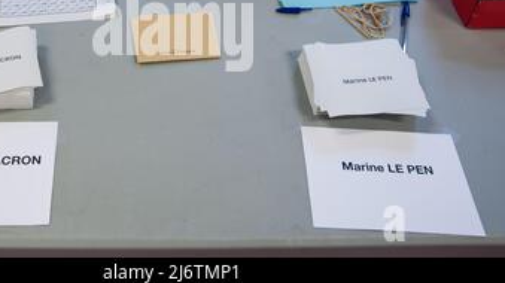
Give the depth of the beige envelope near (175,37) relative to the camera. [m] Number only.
1.201
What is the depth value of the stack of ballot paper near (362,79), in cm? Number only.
111.1
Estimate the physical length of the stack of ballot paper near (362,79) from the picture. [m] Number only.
0.170
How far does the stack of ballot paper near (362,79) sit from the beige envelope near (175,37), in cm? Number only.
27.8
